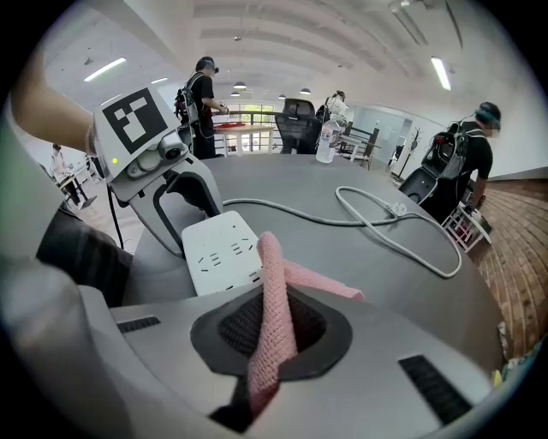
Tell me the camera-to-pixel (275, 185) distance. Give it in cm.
32.0

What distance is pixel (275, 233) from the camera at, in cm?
20.2

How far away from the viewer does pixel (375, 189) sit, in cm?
37.6

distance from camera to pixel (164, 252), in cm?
15.2

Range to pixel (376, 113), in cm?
318.0

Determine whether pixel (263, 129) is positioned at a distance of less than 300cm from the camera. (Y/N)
Y.

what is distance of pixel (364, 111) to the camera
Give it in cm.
344.4

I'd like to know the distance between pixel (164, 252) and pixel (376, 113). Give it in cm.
618.7

